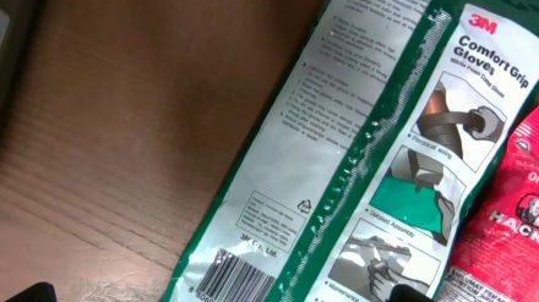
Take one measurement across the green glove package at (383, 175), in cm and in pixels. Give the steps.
Real size ≈ 12.7 cm
Edges: (264, 112), (462, 217)
Size in the image = √((462 − 264)² + (217 − 112)²) = 224 px
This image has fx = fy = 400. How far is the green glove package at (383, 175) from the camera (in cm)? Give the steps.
Depth = focal length × real size ÷ size in the image = 400 × 12.7 ÷ 224 = 22.7 cm
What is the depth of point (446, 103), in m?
0.220
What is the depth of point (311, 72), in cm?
22.7
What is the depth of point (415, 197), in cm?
21.9
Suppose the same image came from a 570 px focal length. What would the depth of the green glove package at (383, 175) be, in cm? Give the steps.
Depth = focal length × real size ÷ size in the image = 570 × 12.7 ÷ 224 = 32.3 cm
